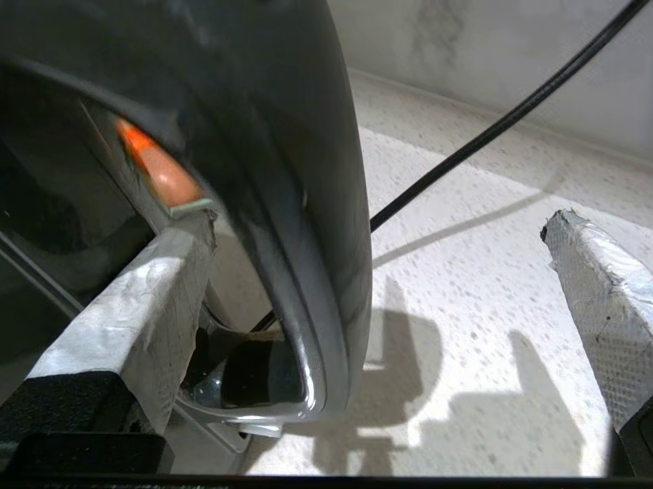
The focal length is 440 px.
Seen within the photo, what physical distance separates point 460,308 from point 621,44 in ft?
0.73

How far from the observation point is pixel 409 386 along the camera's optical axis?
0.928 ft

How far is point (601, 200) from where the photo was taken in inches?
13.84

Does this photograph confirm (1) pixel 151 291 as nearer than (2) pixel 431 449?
Yes

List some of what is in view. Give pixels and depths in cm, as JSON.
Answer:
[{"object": "tabletop", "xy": [485, 327], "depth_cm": 30.8}]

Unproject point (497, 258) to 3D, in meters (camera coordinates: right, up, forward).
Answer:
(0.133, -0.011, 0.339)

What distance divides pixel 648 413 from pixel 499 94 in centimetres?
36.5

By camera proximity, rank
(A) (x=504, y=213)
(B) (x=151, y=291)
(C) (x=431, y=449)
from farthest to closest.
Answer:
(A) (x=504, y=213), (C) (x=431, y=449), (B) (x=151, y=291)

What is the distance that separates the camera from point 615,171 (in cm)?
35.6

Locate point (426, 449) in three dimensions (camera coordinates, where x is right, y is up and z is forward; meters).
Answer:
(0.059, -0.122, 0.259)

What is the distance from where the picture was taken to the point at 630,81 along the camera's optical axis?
1.055 ft

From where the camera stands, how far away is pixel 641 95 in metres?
0.32

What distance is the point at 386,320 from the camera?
30.9 cm

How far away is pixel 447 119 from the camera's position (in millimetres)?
404

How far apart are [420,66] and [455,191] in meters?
0.12

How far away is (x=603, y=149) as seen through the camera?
36.4 cm

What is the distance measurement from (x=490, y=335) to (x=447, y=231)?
8.9 cm

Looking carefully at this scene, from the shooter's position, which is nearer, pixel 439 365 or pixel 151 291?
pixel 151 291
